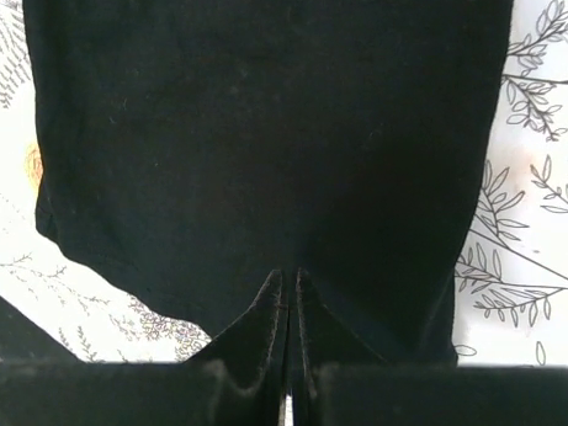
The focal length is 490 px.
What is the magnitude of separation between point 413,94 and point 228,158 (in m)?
0.070

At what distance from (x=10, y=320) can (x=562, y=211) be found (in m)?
0.325

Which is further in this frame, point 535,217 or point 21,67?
point 21,67

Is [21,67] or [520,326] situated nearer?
[520,326]

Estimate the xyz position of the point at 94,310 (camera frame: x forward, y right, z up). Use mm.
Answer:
(267, -104, -54)

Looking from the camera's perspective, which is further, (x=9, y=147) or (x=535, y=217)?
(x=9, y=147)

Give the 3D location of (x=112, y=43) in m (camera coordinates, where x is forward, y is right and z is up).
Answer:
(0.185, -0.065, 0.064)

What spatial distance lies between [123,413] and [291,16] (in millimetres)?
136

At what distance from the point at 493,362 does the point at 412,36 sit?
0.111 m

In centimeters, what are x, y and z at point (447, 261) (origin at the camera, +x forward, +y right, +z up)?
(15.2, 5.2, -1.5)

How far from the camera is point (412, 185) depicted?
14.8 cm

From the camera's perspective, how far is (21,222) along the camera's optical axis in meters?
0.267

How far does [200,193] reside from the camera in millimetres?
187

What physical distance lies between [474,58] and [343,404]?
4.76 inches

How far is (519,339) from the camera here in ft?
0.513

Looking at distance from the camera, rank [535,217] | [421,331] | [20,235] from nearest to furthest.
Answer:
[535,217], [421,331], [20,235]

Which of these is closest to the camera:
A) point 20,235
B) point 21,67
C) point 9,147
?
point 21,67

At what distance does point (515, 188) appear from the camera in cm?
14.0

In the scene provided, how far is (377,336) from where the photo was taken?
166 millimetres

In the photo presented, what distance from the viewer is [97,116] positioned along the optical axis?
201mm

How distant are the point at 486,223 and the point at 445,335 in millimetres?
43

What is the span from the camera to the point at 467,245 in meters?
0.153

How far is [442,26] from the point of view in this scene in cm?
12.9
